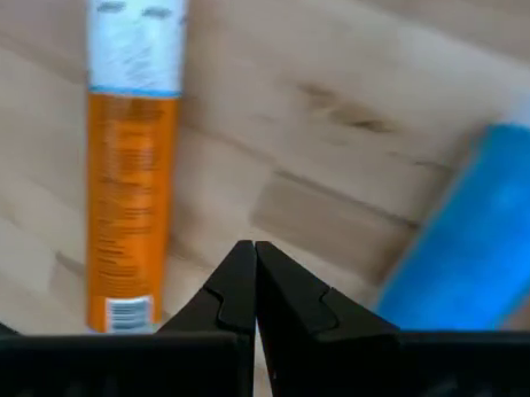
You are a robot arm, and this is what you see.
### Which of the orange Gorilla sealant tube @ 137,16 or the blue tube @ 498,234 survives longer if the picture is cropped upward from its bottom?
the orange Gorilla sealant tube

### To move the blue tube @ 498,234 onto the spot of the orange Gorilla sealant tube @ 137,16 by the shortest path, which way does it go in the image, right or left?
left

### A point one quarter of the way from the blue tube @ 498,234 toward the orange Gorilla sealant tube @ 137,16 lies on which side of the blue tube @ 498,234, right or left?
left

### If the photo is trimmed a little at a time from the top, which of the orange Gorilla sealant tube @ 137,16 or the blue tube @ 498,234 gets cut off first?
the orange Gorilla sealant tube

